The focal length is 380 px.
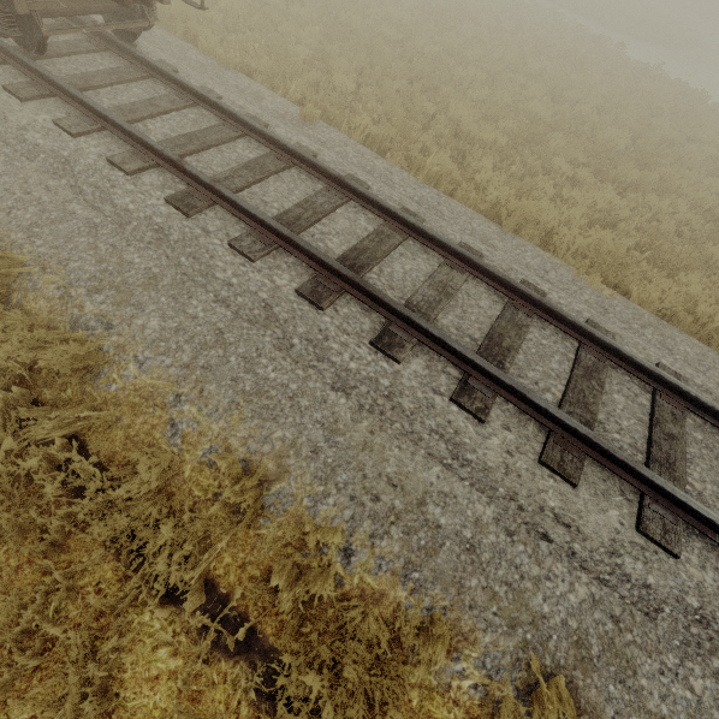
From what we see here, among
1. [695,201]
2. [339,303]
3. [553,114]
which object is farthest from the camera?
[553,114]

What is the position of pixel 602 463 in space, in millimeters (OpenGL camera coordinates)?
(2366, -1010, -3828)

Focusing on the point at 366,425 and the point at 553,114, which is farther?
the point at 553,114

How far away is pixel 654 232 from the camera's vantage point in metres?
7.67

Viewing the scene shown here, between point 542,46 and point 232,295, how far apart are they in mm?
18178

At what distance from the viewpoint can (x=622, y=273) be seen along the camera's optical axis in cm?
674

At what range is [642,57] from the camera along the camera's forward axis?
2395 cm

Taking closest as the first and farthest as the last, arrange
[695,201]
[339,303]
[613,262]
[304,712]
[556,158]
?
[304,712], [339,303], [613,262], [556,158], [695,201]

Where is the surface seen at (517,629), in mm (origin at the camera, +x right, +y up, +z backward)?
(1202, -2057, -3017)

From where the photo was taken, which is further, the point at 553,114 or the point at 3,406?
the point at 553,114

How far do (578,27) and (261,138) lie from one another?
78.7 ft

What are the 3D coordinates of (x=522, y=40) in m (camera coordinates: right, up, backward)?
(6.48, 12.74, -15.18)

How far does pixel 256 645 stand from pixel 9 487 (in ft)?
7.42

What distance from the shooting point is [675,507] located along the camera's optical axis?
3737 millimetres

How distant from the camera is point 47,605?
2.78 m

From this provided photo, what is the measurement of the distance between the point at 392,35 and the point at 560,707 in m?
14.7

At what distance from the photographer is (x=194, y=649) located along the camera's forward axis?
2868 mm

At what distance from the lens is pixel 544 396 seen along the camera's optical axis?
167 inches

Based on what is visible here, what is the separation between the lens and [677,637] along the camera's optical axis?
328 centimetres

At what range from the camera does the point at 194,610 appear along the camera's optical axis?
9.84 feet

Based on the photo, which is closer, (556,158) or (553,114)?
(556,158)

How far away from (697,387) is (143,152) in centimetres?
765

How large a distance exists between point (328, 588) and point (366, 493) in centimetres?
75
